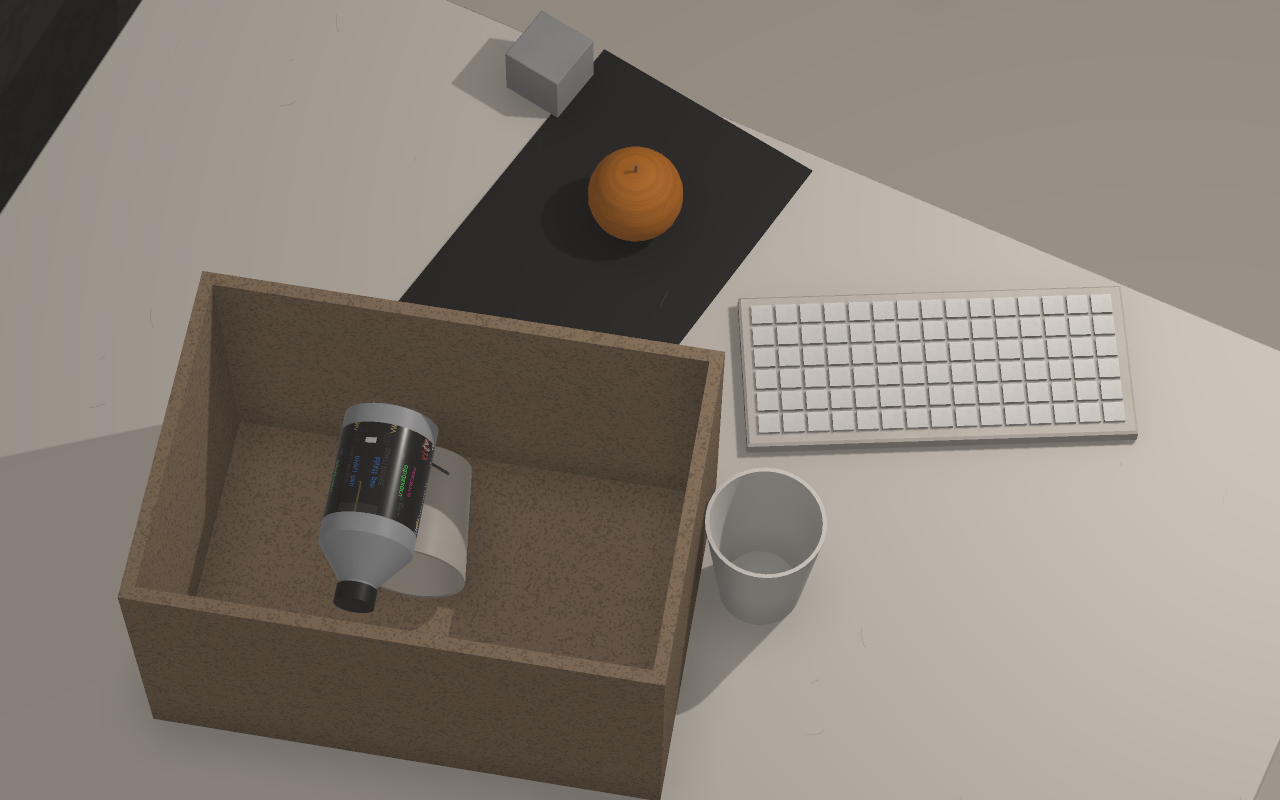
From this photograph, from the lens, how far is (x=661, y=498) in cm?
271.0

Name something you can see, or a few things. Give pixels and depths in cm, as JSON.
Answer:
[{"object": "bottle", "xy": [375, 499], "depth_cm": 254.1}, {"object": "cup", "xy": [764, 542], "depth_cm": 267.8}]

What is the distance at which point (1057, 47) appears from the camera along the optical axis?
3772 millimetres

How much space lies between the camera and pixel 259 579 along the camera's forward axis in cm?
267.6

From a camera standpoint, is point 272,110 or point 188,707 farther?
point 272,110

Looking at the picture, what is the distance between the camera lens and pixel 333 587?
8.770ft

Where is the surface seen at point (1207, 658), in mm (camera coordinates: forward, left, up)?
(2657, -425, -193)

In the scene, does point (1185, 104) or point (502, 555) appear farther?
point (1185, 104)

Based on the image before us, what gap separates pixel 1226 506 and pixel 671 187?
1.620 feet

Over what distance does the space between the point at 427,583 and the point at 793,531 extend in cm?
27.8

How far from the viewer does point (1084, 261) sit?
365.3 centimetres

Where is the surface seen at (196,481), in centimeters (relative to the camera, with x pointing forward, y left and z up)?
(259.8, 32.4, -6.0)

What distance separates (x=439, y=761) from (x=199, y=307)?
37.8cm

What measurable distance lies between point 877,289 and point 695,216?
157mm

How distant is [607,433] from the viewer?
2647 mm

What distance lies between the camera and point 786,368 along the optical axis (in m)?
2.750

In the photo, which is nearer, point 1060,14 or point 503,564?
point 503,564

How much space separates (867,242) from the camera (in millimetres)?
2818
